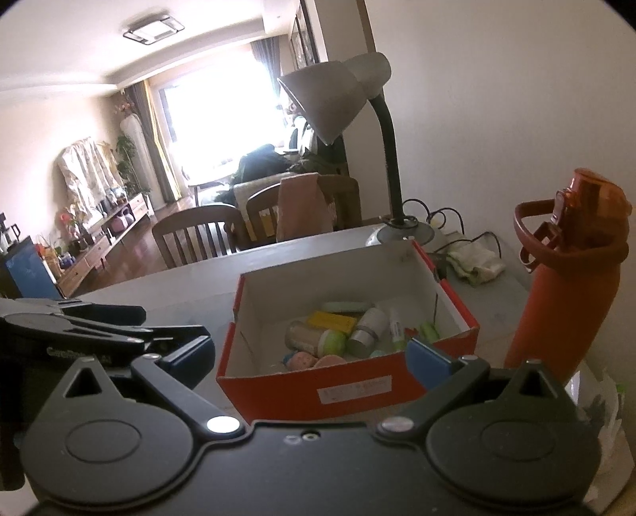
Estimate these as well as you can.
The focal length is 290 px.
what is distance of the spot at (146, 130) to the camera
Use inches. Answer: roughly 152.8 inches
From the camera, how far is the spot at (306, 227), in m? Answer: roughly 1.147 meters
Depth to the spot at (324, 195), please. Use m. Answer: roughly 1.136 meters
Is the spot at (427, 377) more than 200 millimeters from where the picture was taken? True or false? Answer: false
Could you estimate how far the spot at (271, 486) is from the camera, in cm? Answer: roughly 4.0 centimeters
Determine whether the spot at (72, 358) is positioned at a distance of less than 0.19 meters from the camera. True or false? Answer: true
